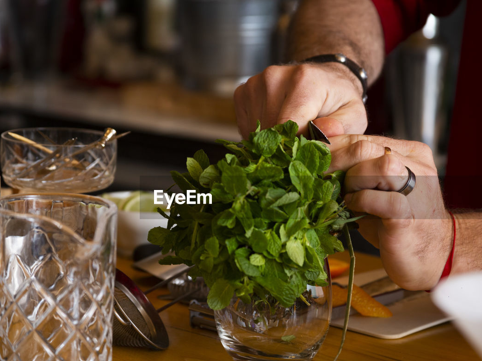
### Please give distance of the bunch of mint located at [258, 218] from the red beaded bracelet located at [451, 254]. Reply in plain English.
Taking depth into account, the bunch of mint located at [258, 218] and the red beaded bracelet located at [451, 254] are 0.258 m apart.

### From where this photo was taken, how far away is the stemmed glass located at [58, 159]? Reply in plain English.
By my estimate, the stemmed glass located at [58, 159] is 0.955 m from the camera.

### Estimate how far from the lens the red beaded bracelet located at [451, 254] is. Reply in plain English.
The camera's distance to the red beaded bracelet located at [451, 254] comes out to 0.866 m.

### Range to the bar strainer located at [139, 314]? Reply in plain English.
The distance from the camera to the bar strainer located at [139, 314] is 0.760 m.

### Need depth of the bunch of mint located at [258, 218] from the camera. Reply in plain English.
The z-distance from the camera to the bunch of mint located at [258, 218] is 0.679 m.

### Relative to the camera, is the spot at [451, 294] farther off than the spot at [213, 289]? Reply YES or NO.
NO

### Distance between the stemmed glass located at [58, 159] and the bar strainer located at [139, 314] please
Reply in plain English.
The 3D distance between the stemmed glass located at [58, 159] and the bar strainer located at [139, 314] comes to 0.251 m.

